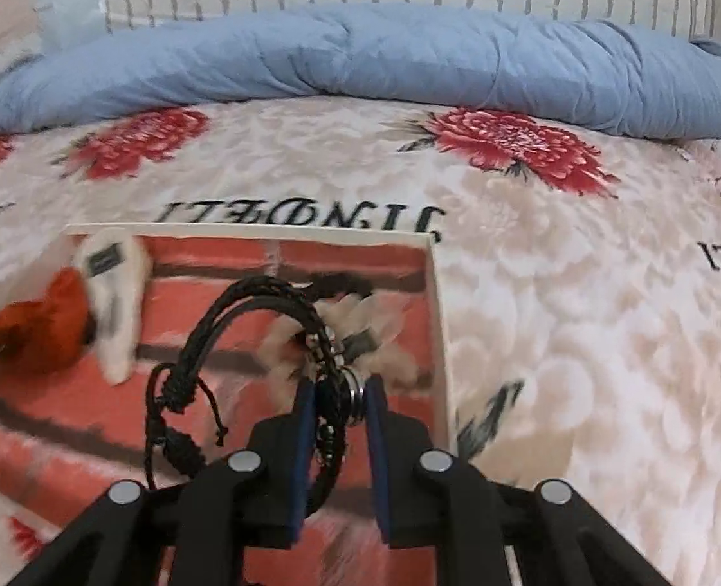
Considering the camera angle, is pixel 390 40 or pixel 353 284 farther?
pixel 390 40

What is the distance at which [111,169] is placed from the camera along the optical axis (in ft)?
1.472

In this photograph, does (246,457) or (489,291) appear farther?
(489,291)

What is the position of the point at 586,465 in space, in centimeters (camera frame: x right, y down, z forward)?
(12.9, 9.8, 18.3)

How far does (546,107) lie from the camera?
54.7 cm

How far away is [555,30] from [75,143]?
91.7 centimetres

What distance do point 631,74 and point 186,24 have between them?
94.5cm

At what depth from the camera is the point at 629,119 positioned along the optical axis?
1.709ft

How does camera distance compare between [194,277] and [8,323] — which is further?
[194,277]

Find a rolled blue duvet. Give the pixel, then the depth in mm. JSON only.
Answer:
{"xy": [401, 67], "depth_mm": 551}

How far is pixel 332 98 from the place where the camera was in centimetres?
60.3

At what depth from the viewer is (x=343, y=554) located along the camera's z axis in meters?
0.157

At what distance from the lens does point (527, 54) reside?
1.729 ft

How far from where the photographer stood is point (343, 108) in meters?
0.565

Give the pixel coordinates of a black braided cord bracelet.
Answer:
(260,337)

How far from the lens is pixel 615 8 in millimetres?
700

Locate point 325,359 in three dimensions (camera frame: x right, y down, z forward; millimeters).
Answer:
(-11, 21, 123)

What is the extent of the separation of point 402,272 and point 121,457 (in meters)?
0.228

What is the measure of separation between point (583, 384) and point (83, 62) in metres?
0.996
